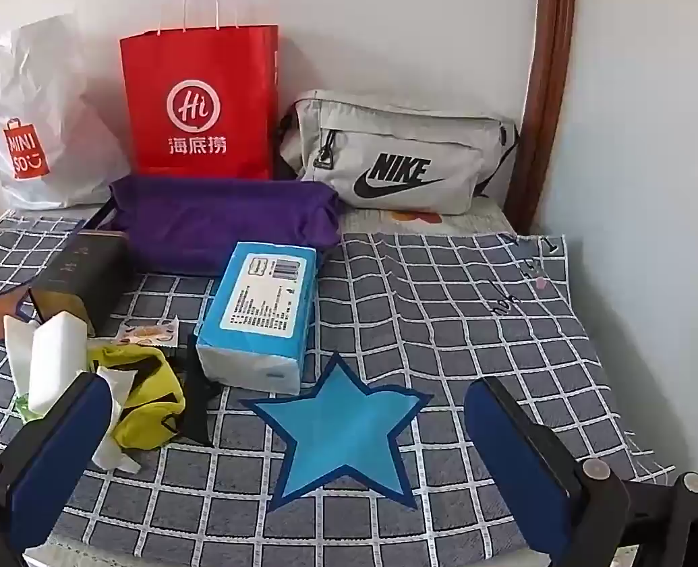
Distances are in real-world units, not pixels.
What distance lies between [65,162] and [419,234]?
1.821 feet

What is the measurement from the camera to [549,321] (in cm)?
47.2

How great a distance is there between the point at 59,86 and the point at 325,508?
626 millimetres

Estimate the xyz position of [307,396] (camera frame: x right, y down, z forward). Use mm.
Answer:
(-36, 103, 366)

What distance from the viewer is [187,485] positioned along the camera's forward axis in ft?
0.928

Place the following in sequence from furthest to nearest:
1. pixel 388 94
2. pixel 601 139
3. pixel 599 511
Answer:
pixel 388 94 → pixel 601 139 → pixel 599 511

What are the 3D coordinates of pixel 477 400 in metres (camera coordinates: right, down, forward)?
(0.035, 0.032, 0.107)

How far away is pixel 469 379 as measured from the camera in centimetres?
40.0

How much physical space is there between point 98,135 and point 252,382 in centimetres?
48.3

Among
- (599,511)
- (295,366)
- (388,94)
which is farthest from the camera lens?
(388,94)

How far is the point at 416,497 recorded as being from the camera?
0.972ft

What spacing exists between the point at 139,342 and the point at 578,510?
0.377 meters

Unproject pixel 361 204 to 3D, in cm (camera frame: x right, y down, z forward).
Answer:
(2.0, -12.4, 65.0)

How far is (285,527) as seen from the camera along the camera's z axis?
0.265 metres

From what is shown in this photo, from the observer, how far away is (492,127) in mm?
625

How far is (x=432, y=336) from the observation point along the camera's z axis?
438mm

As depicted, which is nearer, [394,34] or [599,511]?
[599,511]

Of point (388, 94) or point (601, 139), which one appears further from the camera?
point (388, 94)

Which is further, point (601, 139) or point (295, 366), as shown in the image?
point (601, 139)

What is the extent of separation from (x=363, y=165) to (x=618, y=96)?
43.3 centimetres

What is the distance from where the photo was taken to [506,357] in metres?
0.426

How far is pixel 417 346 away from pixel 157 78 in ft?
1.708

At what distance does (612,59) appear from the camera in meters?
0.489
